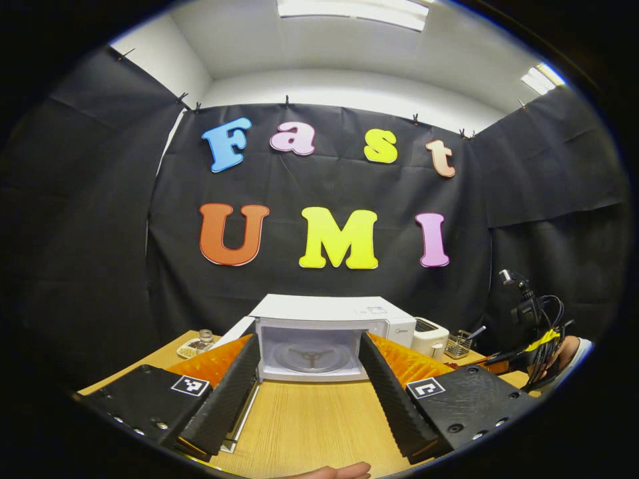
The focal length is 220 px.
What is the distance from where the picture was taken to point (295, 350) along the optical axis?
525 mm

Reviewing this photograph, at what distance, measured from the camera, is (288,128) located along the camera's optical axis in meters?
0.95

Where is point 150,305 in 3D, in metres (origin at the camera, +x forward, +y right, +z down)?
(0.673, -0.741, 0.327)

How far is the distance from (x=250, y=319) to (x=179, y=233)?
2.012 ft

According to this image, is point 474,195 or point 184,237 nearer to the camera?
point 184,237

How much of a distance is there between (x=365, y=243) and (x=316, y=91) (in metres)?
1.07

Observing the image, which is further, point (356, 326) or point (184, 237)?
point (184, 237)

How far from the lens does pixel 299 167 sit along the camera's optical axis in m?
0.93

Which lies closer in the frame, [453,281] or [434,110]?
[453,281]

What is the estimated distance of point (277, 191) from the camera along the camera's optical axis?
90.3 centimetres

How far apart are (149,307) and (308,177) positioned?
0.99 m

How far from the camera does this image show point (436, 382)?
6.1cm

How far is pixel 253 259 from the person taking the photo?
0.83 m

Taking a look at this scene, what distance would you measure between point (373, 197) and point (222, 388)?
0.97 metres

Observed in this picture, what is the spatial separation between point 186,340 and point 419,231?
110.9cm

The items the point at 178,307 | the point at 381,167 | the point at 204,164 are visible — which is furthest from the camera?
the point at 381,167

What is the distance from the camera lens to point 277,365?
1.572ft

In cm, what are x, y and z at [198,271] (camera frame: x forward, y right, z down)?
(77.3, -50.1, 14.7)

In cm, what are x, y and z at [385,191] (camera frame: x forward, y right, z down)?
(94.5, 31.2, -25.9)

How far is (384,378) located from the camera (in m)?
0.08

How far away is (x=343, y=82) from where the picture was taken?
103.1 cm

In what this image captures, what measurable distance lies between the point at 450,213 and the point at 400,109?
0.81 meters

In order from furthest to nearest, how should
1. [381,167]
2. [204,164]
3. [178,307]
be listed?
[381,167] > [204,164] > [178,307]
